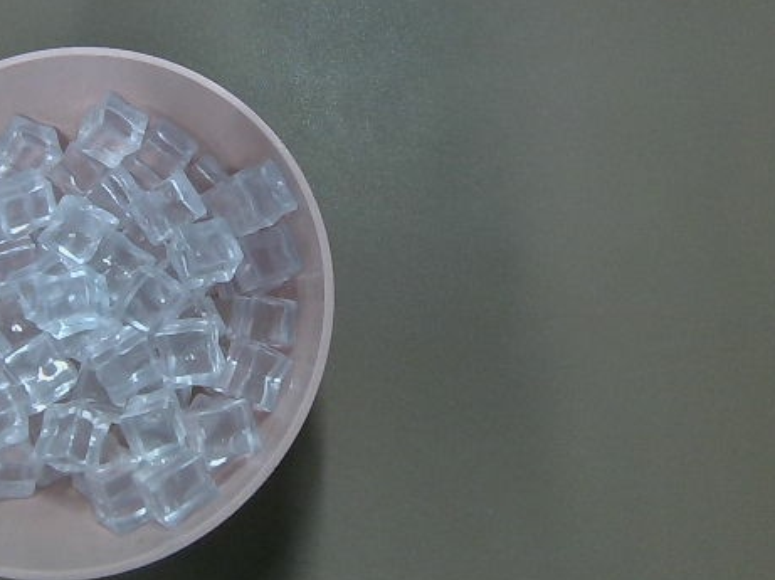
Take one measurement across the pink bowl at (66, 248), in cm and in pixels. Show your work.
Actual span ≈ 19.9 cm
Edge pixels: (66, 49), (66, 579)
Apparent span = 579 - 49 = 530 px
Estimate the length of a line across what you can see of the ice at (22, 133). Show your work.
Actual span ≈ 2.4 cm
Edge pixels: (20, 114), (28, 169)
Apparent span = sqrt((28 - 20)^2 + (169 - 114)^2) = 56 px
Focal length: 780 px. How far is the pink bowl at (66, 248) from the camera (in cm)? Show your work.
Distance = focal length * actual span / apparent span = 780 * 19.9 / 530 = 29.3 cm
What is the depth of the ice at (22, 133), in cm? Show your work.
Distance = focal length * actual span / apparent span = 780 * 2.4 / 56 = 33.4 cm
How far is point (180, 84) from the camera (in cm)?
31.4
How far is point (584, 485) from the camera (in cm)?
36.1
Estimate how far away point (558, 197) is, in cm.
39.1
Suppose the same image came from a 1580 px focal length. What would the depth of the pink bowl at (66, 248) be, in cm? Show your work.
Distance = focal length * actual span / apparent span = 1580 * 19.9 / 530 = 59.3 cm
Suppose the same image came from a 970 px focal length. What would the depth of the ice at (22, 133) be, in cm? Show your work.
Distance = focal length * actual span / apparent span = 970 * 2.4 / 56 = 41.6 cm
